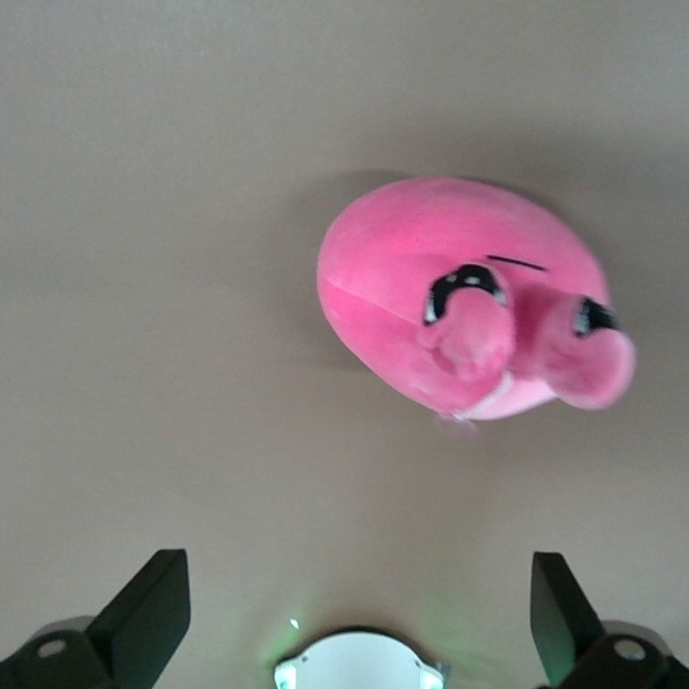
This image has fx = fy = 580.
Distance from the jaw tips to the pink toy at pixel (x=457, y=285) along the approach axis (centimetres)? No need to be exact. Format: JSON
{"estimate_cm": 12}
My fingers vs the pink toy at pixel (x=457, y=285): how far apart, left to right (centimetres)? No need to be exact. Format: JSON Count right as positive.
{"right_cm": 4}
